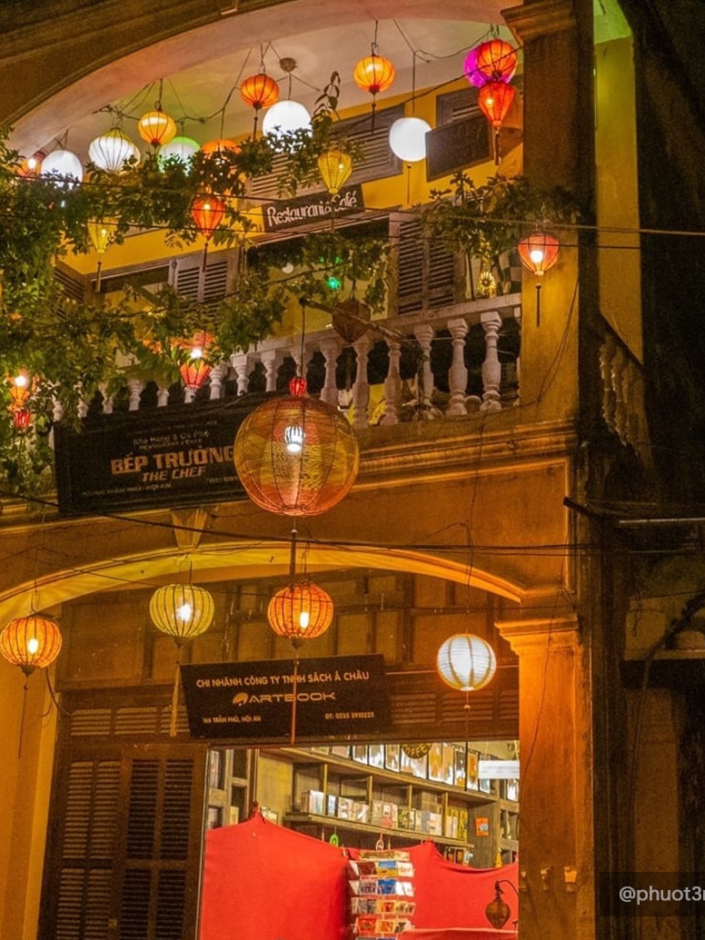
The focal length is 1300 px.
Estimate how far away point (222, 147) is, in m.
8.422
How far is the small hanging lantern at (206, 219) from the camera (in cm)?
863.3
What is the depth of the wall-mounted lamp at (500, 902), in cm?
828.9
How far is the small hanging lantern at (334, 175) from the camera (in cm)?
884.4
